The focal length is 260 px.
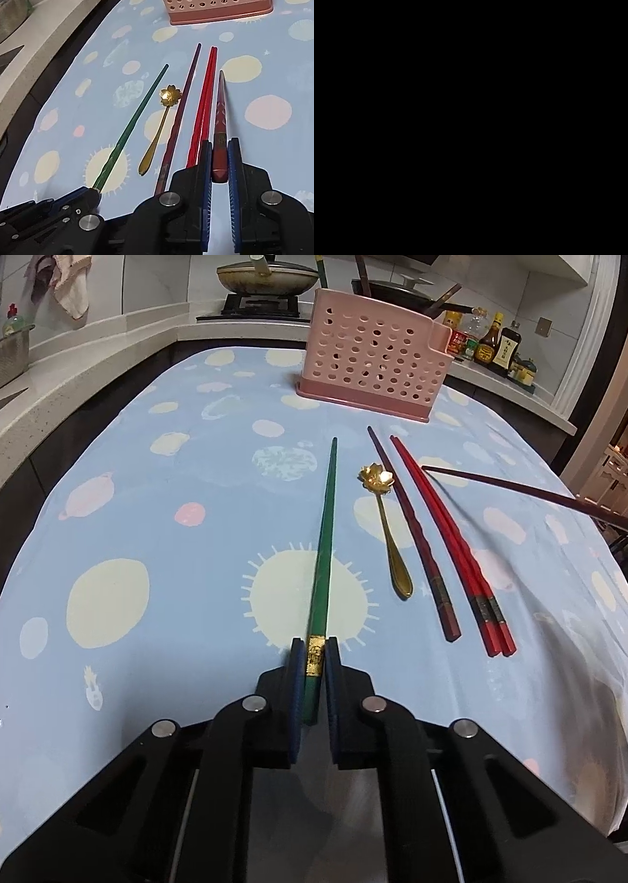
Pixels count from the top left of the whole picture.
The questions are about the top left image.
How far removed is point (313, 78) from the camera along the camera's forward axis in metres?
0.25

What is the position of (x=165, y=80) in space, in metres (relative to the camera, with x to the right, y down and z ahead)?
(0.010, -0.064, 0.353)

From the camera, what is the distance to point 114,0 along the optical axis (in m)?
0.72

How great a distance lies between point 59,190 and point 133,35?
11.92 inches

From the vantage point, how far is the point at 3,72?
1.717ft

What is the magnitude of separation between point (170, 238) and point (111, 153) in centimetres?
24.8

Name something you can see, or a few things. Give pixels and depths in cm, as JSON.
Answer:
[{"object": "dark red chopstick", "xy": [220, 134], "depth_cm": 13.5}]

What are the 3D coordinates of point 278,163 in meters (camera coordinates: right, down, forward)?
(0.107, 0.035, 0.214)

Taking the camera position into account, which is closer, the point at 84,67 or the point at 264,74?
the point at 264,74

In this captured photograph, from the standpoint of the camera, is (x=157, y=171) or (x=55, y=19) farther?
(x=55, y=19)

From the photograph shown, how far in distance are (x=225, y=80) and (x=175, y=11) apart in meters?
0.19

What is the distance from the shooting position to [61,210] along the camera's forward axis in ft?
0.77

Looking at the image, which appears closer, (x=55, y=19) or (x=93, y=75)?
(x=93, y=75)

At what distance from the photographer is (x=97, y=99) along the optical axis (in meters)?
0.39

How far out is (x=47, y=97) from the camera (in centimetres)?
54.3

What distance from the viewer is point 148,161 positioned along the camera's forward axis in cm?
28.2

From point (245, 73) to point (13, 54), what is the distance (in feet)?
1.86

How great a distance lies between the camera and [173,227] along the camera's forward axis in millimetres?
75
